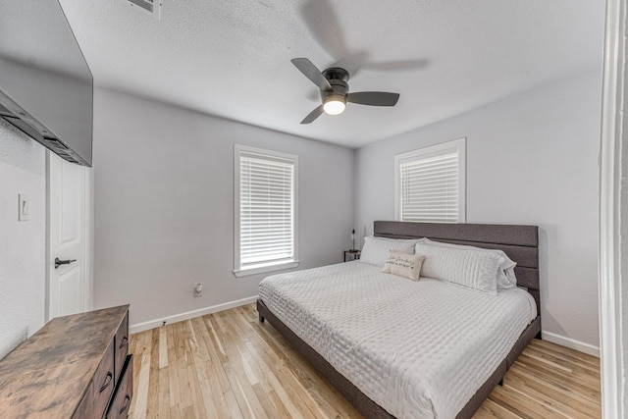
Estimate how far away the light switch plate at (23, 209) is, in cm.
118.3
